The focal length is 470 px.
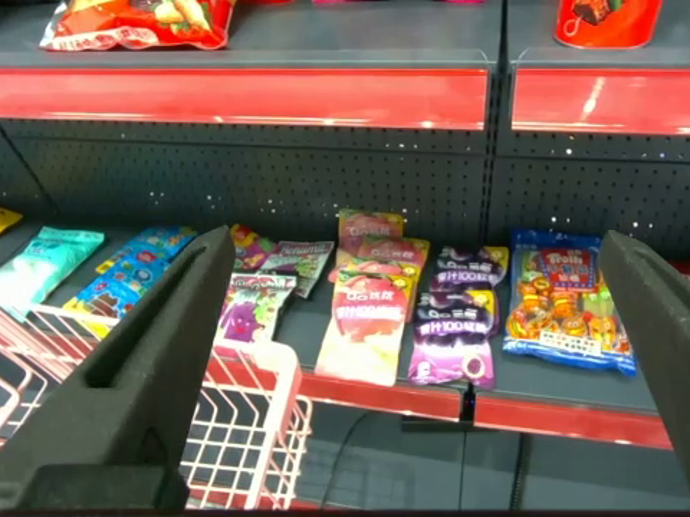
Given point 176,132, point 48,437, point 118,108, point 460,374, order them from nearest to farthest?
point 48,437
point 118,108
point 460,374
point 176,132

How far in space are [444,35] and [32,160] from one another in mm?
841

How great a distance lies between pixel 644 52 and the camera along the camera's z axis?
29.1 centimetres

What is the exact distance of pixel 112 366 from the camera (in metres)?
0.09

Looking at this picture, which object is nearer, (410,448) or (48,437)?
(48,437)

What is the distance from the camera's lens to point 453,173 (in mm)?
697

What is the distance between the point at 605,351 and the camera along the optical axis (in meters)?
0.55

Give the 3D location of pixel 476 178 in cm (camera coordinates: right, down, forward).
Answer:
(19.8, -11.9, 69.2)

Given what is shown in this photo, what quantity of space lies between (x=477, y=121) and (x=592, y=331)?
0.39 meters

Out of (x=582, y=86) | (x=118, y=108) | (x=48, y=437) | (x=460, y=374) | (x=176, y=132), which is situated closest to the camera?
(x=48, y=437)

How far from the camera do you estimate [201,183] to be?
840mm

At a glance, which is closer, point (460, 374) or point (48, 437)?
point (48, 437)

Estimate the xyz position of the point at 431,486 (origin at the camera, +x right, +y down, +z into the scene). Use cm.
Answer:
(16.6, 43.5, 87.3)

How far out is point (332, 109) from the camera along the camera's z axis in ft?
1.12

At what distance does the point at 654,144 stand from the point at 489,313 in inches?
12.33

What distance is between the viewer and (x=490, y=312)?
64.0cm

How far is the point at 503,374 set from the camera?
581 millimetres

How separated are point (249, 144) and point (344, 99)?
0.45m

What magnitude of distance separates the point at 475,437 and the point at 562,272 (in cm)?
43.7

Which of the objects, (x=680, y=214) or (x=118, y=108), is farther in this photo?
(x=680, y=214)

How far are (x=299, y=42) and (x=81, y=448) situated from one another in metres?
0.37

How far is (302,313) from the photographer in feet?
2.33

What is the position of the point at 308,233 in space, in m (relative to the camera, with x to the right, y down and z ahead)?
(-0.065, -0.045, 0.860)
